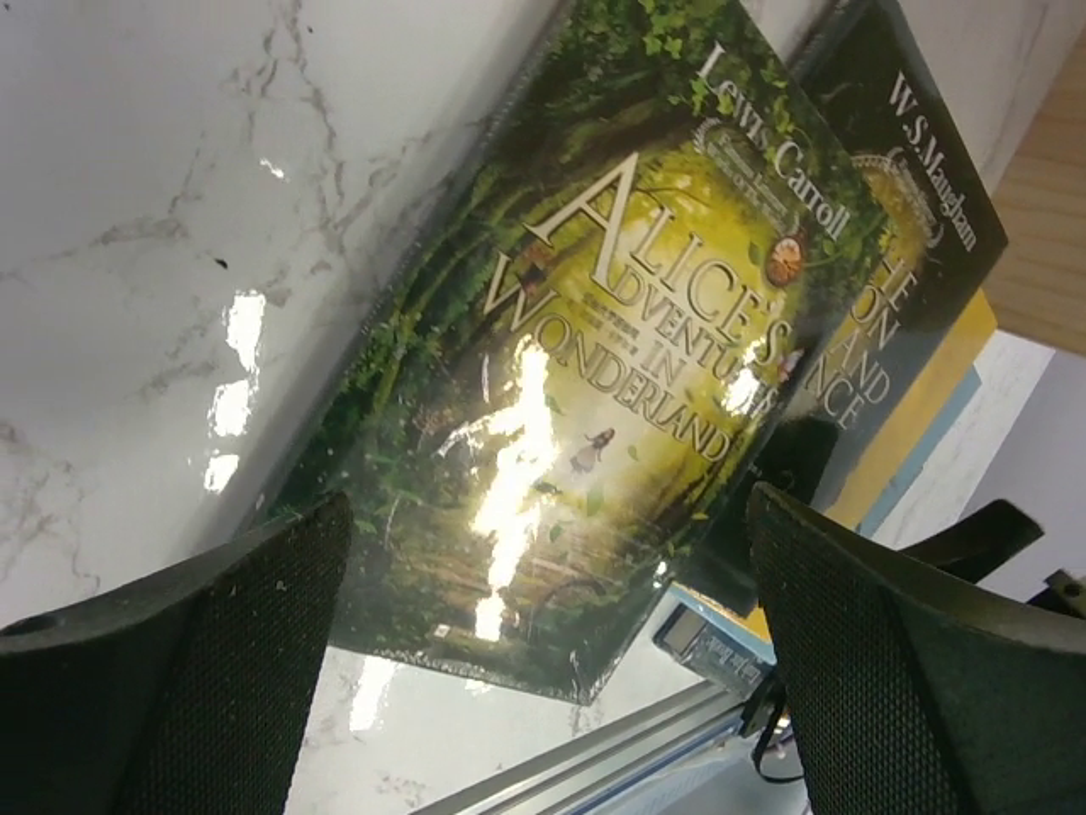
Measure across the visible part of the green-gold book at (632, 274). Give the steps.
Physical size ≈ 21.3 cm
Edges: (397, 658), (771, 50)
Size in pixels = sqrt((771 - 397)^2 + (658 - 50)^2) = 714 px
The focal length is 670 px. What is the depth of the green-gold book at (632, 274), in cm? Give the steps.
Distance = focal length * physical size / size in pixels = 670 * 21.3 / 714 = 20.0 cm
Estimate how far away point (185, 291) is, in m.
0.146
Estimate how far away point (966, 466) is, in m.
0.666
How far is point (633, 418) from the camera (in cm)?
21.4
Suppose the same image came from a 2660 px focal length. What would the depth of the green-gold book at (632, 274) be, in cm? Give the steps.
Distance = focal length * physical size / size in pixels = 2660 * 21.3 / 714 = 79.4 cm
